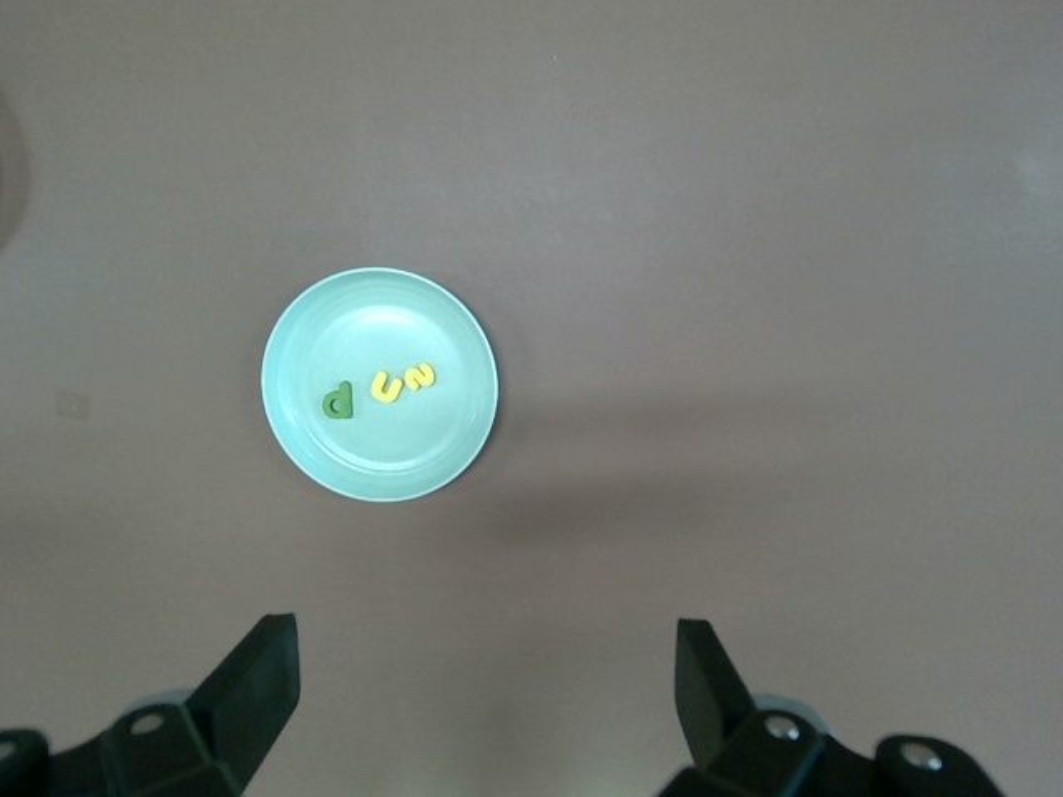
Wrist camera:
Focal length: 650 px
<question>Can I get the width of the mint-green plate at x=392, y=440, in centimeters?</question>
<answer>19.9 centimeters.</answer>
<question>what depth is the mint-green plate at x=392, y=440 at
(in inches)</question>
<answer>22.3 inches.</answer>
